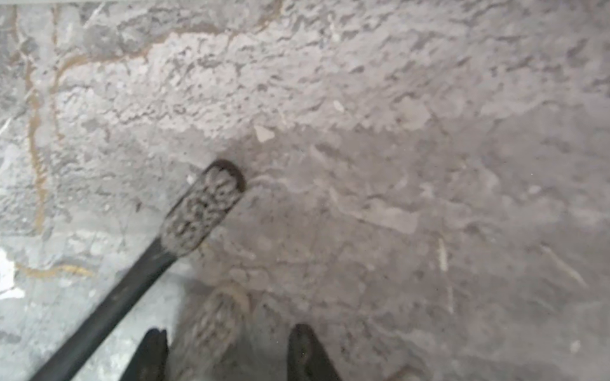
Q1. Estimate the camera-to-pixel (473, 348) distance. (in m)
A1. Somewhere near 0.106 meters.

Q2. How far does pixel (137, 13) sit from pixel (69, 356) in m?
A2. Close to 0.084 meters.

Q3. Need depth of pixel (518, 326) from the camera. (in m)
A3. It's about 0.105 meters away.

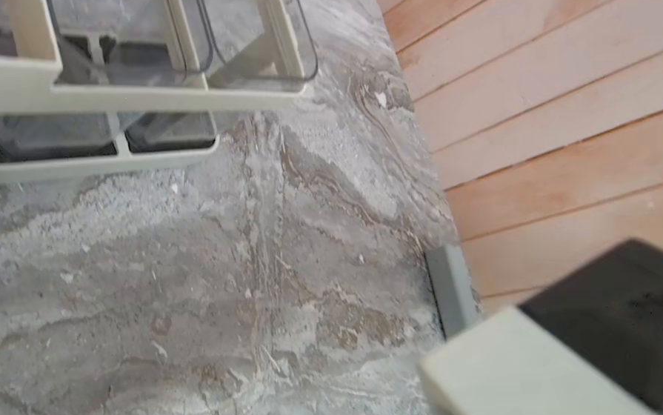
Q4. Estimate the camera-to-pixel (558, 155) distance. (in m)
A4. Somewhere near 0.620 meters.

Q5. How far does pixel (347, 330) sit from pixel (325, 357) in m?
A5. Close to 0.035 meters.

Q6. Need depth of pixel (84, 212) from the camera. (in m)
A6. It's about 0.261 meters away.

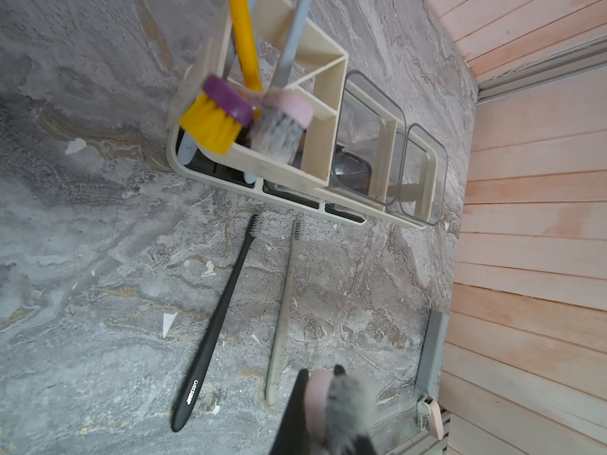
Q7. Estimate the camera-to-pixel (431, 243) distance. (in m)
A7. Somewhere near 0.462 meters.

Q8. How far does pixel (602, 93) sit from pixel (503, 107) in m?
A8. Close to 0.155 meters.

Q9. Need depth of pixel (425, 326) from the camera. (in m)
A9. It's about 0.464 meters away.

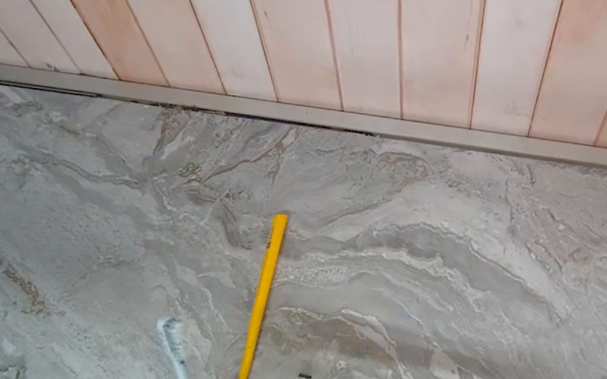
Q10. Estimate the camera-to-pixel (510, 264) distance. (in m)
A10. Somewhere near 0.449 meters.

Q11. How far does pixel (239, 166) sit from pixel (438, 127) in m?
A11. Close to 0.218 meters.

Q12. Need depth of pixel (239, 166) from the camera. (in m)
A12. It's about 0.579 meters away.

